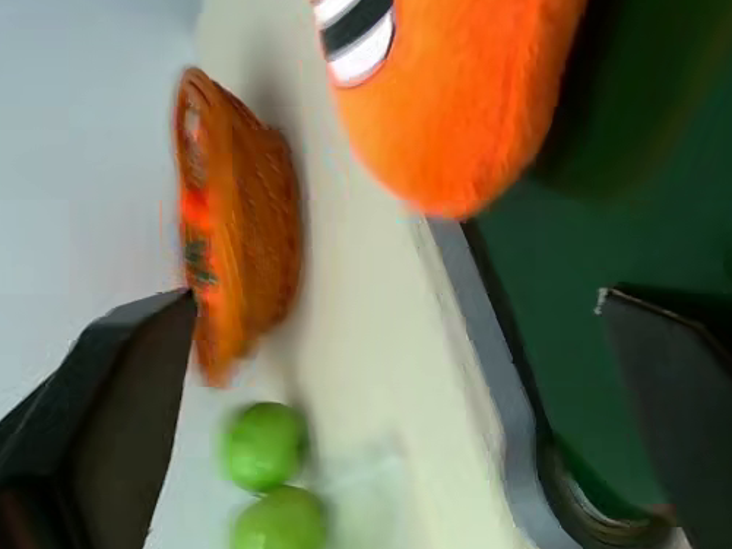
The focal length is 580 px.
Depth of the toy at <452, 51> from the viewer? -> approximately 4.2 in
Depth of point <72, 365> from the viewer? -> approximately 2.7 in
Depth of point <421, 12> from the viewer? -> approximately 4.4 in
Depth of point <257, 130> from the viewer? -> approximately 17.3 in
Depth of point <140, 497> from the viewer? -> approximately 3.0 in
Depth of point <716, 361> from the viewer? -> approximately 2.8 in
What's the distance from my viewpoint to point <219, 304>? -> approximately 15.4 in
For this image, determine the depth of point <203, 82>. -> approximately 17.0 in
